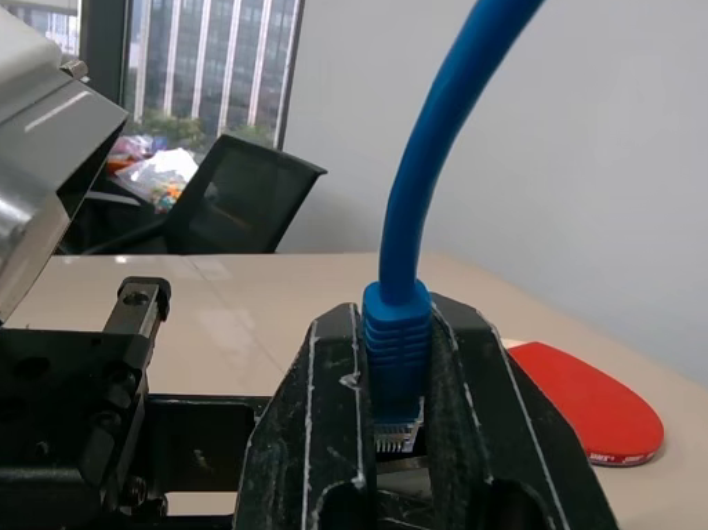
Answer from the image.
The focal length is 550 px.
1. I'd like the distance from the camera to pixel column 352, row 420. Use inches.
2.5 inches
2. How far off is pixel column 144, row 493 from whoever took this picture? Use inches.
4.8 inches
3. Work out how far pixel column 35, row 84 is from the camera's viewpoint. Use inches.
3.2 inches
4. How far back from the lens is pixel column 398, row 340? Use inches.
3.2 inches
